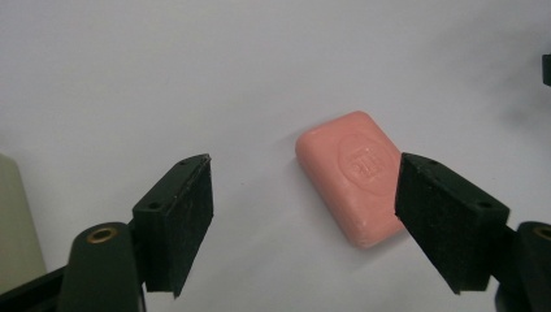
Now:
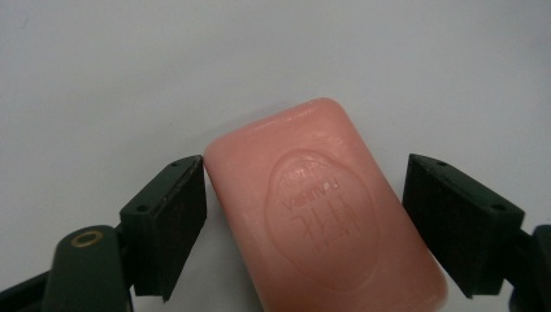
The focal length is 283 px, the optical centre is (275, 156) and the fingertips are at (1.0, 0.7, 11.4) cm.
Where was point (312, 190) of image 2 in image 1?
[361, 151]
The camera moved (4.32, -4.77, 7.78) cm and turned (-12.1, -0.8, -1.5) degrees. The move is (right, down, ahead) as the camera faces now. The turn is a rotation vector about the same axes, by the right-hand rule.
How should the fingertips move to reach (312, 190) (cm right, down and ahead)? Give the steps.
Match in image 1: (361, 151)
Lens distortion: small
Corrected for the turn = (361, 151) rotated by (12.1, 0.8, 1.5) degrees = (369, 92)
Disparity in y = 92 - 190 = -98 px
Pixels from centre = 92 - 156 = -64 px
Depth = (focal length × move down - pixels from centre × move ahead) / disparity = (283 × (-4.77) - (-64) × 7.78) / (-98) = (-1349.91 - (-497.92)) / (-98) = -851.99 / (-98) = 8.7 cm
Right of the camera = (x - centre x) × depth / focal length = (312 - 275) × 8.7 / 283 = 1.1 cm
Down from the camera = (y - centre y) × depth / focal length = (190 - 156) × 8.7 / 283 = 1.0 cm
From the fingertips = (right, down, depth) - fingertips = (1.1, 1.0, 8.7) - (1.0, 0.7, 11.4) = (0.1, 0.3, -2.7) cm
Is that point where the fingertips would close? maybe
